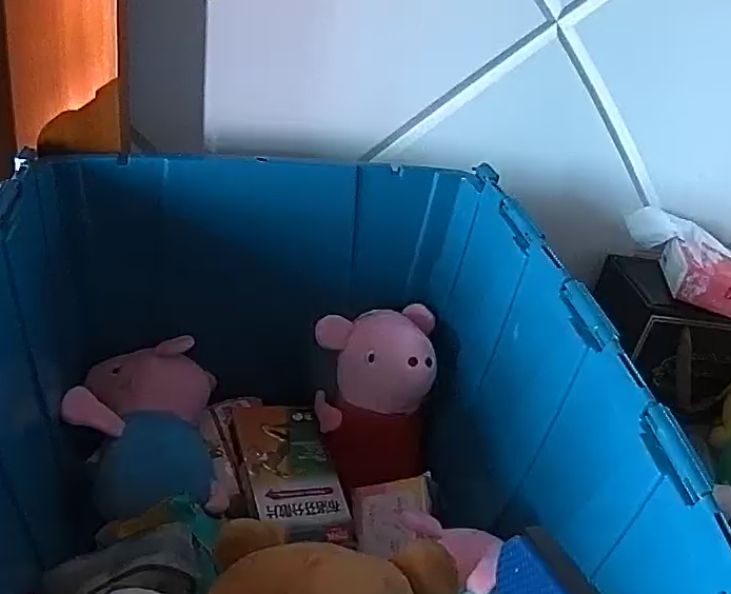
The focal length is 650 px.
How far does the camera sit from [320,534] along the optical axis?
0.507 m

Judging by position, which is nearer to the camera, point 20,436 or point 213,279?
point 20,436

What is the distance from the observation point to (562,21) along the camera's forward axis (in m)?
0.624

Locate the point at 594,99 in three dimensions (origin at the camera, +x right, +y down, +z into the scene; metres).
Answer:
(0.267, -0.221, 0.680)

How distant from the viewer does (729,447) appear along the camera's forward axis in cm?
71.5

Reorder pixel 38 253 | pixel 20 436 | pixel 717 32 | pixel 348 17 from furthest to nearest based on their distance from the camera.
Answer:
pixel 717 32 > pixel 348 17 > pixel 38 253 > pixel 20 436

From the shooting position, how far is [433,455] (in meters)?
0.583

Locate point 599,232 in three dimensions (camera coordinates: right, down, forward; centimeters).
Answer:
(29.8, -8.3, 77.9)

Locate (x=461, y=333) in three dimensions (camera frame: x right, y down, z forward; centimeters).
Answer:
(8.4, 3.0, 55.9)

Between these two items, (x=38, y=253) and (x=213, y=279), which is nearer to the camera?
(x=38, y=253)

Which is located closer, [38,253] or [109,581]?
[109,581]

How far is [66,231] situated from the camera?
1.674ft

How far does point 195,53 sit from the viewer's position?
1.903 feet

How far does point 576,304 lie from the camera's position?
406 mm

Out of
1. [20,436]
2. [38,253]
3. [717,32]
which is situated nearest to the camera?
[20,436]

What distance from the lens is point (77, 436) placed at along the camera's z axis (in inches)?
19.73

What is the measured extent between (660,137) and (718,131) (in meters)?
0.098

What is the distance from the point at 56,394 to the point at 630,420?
1.362 feet

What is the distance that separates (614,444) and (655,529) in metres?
0.059

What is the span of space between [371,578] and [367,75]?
1.590ft

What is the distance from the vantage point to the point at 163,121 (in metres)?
0.612

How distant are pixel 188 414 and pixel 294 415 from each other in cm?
9.9

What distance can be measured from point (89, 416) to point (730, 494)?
69.6cm
